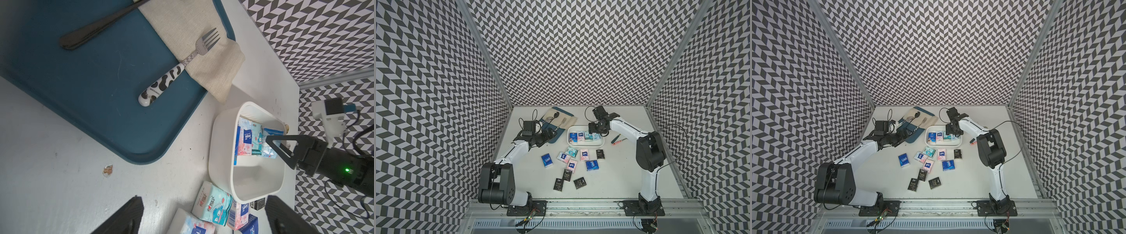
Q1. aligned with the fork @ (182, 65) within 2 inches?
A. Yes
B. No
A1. B

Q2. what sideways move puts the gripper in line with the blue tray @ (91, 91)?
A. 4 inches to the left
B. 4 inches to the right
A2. A

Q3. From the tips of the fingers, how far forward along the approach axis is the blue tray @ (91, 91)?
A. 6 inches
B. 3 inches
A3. B

